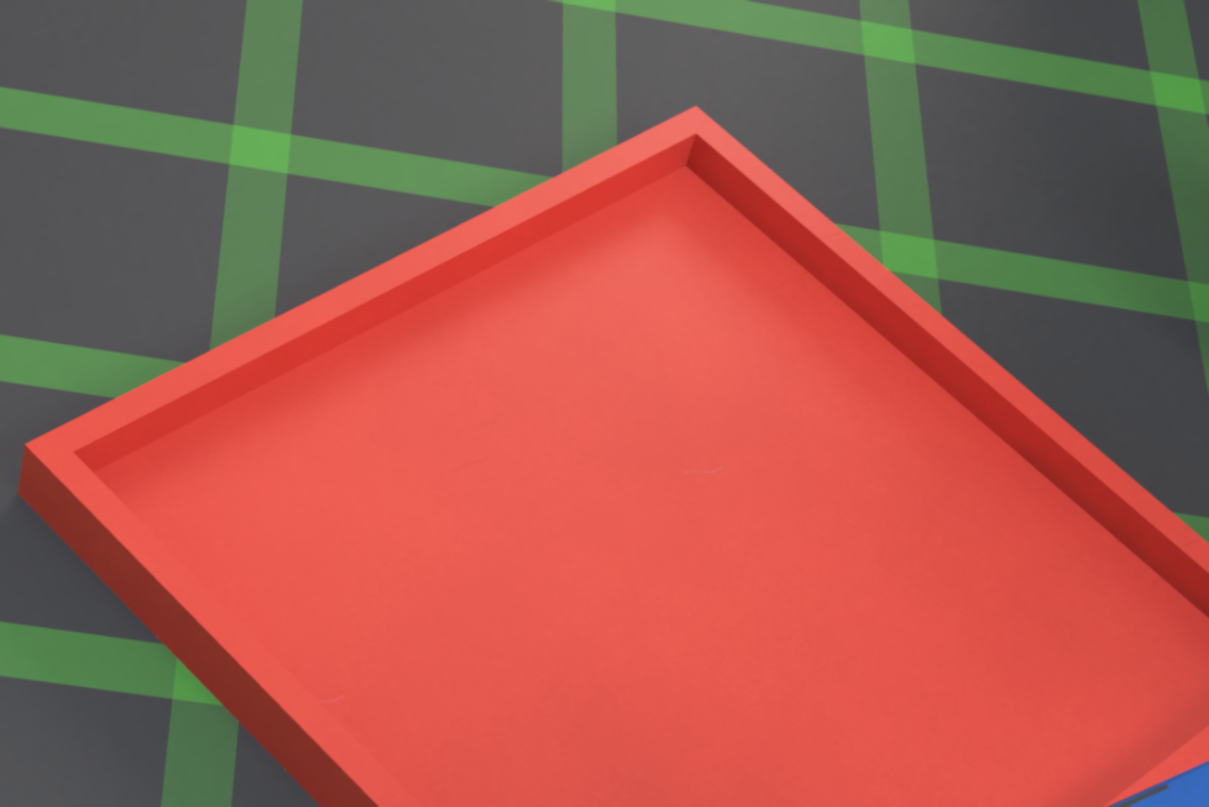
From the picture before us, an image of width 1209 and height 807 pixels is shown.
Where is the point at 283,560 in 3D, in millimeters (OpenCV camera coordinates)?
(-45, 22, 464)

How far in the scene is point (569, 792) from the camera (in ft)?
1.468

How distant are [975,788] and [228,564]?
10.8 centimetres

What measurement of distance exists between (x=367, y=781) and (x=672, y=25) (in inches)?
7.15

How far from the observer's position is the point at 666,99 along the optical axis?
554mm

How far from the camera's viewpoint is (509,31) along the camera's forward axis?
55.7 cm

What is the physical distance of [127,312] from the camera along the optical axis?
1.619ft

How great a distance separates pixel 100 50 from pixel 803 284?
0.118 m

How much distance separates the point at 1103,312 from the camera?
1.780 ft

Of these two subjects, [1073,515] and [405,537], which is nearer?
[405,537]

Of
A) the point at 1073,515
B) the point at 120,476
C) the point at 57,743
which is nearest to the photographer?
the point at 57,743

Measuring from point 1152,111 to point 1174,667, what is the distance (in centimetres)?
13.0

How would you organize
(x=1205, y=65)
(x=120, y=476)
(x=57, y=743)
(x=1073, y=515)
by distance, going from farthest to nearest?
1. (x=1205, y=65)
2. (x=1073, y=515)
3. (x=120, y=476)
4. (x=57, y=743)

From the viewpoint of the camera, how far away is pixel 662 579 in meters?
0.477

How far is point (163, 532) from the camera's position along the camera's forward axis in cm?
46.2

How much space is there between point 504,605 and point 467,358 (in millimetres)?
47

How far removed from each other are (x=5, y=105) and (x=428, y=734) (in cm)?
13.3

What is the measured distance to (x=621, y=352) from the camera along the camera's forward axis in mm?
507

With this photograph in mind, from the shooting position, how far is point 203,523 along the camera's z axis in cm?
46.5

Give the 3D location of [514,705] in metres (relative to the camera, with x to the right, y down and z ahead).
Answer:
(-0.012, 0.041, 0.455)

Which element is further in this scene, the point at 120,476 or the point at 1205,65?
the point at 1205,65

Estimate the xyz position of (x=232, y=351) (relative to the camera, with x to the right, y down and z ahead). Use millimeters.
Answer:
(-53, -8, 479)
